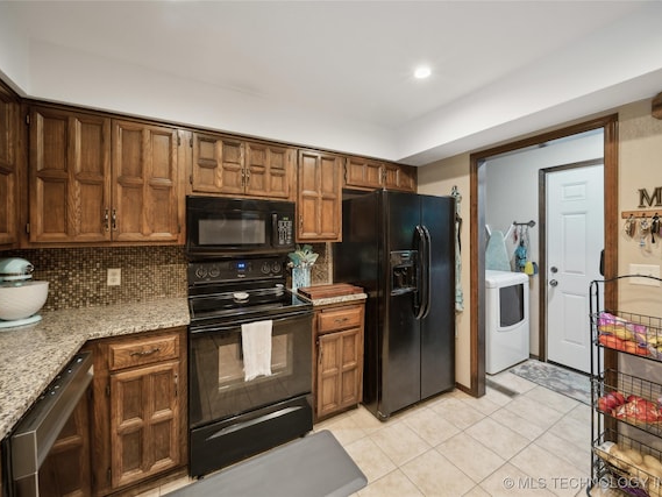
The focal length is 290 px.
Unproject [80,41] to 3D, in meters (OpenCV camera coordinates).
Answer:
(-1.42, -1.18, 1.71)

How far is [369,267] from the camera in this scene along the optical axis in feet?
8.01

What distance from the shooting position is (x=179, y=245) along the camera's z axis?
213 cm

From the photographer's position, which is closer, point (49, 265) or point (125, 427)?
point (125, 427)

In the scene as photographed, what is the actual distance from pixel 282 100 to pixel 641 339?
2779 millimetres

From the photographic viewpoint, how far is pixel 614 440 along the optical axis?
1.77 m

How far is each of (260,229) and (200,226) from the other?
0.41 metres

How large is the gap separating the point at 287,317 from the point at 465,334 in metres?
1.75

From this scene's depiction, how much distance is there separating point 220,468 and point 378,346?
53.0 inches

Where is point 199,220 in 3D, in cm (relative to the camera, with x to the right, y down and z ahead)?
(-92, -20, 207)

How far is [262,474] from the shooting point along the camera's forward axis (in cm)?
183

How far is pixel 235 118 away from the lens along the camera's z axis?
2.19 m

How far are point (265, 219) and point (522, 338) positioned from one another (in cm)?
314

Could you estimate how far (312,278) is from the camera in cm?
283

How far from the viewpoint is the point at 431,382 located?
2.55 meters

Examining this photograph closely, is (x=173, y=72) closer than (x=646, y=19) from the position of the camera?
No

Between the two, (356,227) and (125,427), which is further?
(356,227)

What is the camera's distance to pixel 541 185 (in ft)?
10.6

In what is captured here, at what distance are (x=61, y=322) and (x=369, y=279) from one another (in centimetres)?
201

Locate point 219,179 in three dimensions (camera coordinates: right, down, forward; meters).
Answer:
(-0.82, -0.51, 2.19)

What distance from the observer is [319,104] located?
95.1 inches
